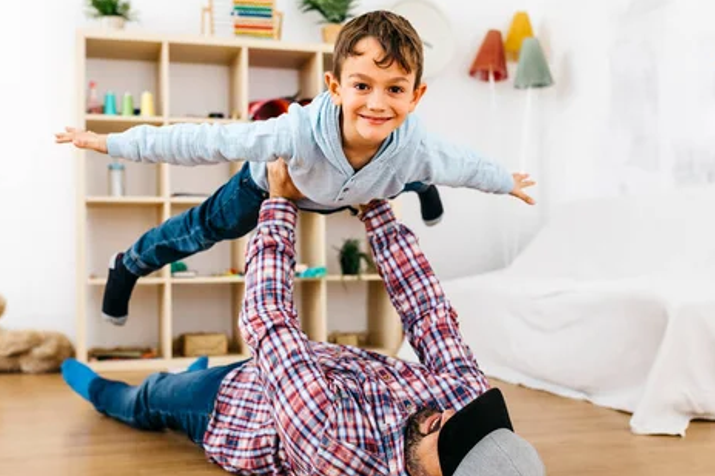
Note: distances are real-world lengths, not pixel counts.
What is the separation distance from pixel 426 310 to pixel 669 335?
974 mm

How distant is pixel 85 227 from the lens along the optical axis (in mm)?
3917

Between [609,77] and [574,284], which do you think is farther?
[609,77]

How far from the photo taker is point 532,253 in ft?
14.2

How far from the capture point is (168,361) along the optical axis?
3.97 meters

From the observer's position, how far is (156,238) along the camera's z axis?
2.54 metres

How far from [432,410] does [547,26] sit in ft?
12.1

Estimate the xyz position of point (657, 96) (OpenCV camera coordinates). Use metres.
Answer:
(1.38, -0.65, 4.08)

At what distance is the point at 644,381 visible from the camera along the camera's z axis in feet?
9.03

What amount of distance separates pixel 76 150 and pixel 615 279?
2374 mm

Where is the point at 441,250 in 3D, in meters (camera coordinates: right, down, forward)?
(0.46, 0.07, 4.85)

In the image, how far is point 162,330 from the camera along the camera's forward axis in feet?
13.4

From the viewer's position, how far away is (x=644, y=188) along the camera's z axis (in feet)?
13.6

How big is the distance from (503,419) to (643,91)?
3.04 meters

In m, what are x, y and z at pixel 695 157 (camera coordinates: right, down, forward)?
(1.46, -0.35, 3.83)

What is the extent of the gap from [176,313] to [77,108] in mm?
1092

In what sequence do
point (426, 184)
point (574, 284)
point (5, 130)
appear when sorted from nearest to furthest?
point (426, 184) → point (574, 284) → point (5, 130)

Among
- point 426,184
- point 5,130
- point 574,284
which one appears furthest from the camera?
point 5,130

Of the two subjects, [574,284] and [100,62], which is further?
[100,62]

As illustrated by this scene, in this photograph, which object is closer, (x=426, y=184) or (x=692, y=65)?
(x=426, y=184)

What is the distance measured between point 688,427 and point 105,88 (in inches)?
119

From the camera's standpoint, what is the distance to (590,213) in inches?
163

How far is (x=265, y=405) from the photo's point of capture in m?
1.92
